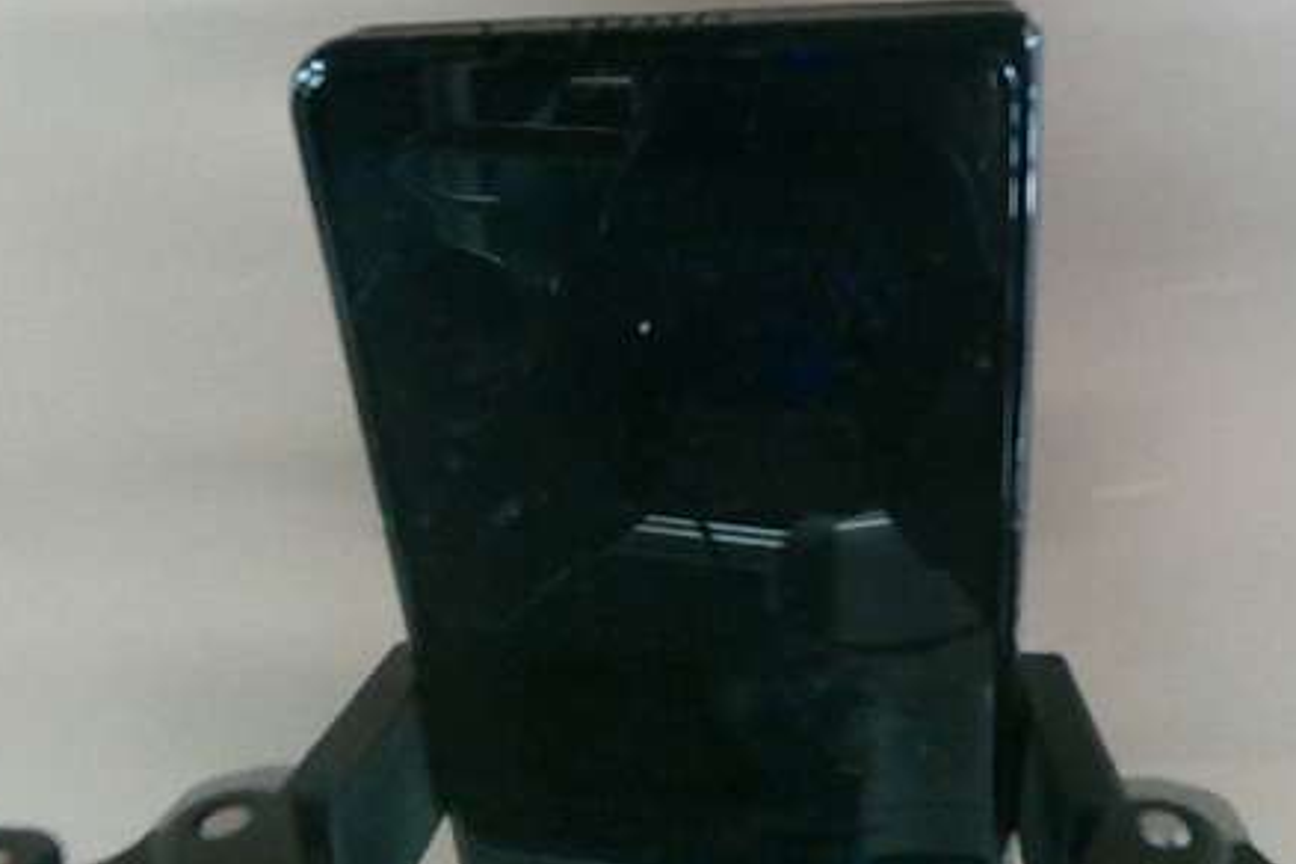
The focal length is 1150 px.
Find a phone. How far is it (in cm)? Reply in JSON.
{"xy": [679, 279], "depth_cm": 11.2}
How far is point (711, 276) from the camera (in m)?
0.111
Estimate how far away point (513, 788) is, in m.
0.136
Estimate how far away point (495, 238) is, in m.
0.111
